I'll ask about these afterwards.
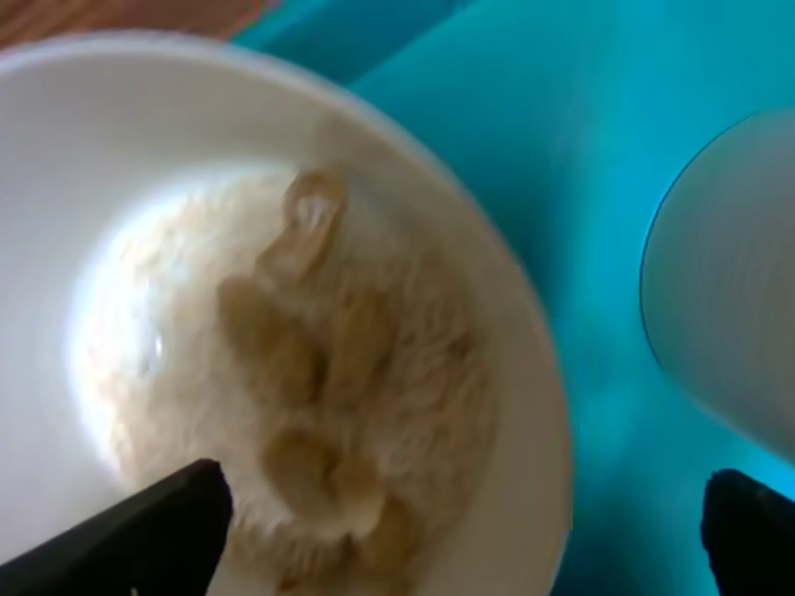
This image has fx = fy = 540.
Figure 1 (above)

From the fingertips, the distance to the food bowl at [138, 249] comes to 88mm.
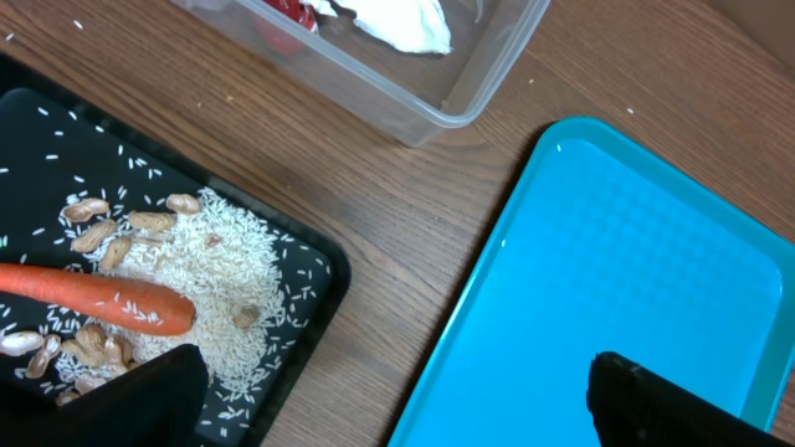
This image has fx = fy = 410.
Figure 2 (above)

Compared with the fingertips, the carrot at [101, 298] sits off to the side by 186mm to the left.
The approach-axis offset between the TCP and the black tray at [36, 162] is 186mm.
